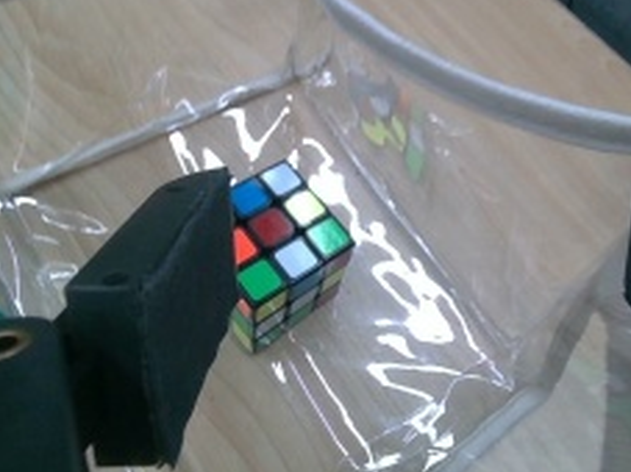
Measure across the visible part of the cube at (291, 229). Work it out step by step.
Physical span: about 7.5 cm
Endpoints: (291, 167), (291, 326)
Span in the image = 326 - 167 = 159 px
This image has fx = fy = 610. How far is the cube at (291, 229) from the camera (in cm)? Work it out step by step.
Distance = focal length * physical span / span in the image = 610 * 7.5 / 159 = 28.8 cm
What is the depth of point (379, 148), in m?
0.38
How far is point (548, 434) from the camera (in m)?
0.29
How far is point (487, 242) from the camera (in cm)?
35.0
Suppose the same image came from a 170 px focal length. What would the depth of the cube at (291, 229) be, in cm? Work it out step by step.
Distance = focal length * physical span / span in the image = 170 * 7.5 / 159 = 8.0 cm
